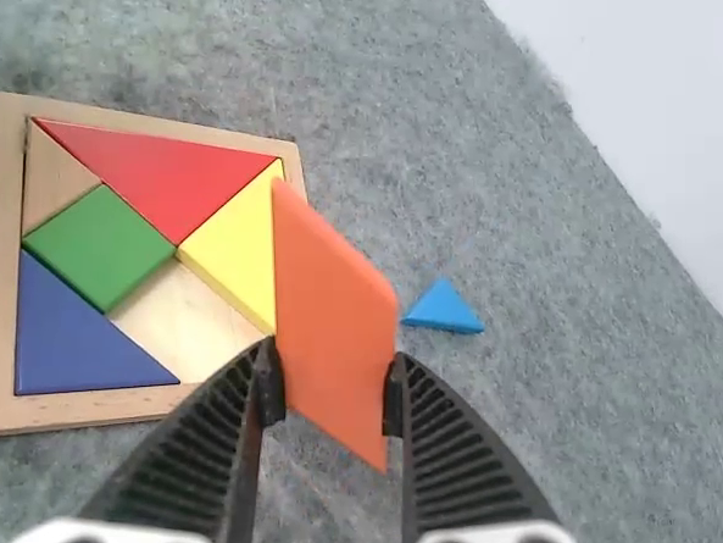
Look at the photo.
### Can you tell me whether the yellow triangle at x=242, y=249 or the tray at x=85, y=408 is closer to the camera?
the tray

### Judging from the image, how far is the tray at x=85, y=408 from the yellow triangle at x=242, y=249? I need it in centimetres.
8.4 cm

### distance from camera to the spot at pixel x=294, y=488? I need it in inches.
8.0 in

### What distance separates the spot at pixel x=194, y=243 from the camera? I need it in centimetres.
22.3 cm

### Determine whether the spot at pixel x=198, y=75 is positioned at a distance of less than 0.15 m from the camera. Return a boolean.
false

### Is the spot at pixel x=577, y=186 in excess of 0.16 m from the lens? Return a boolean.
true

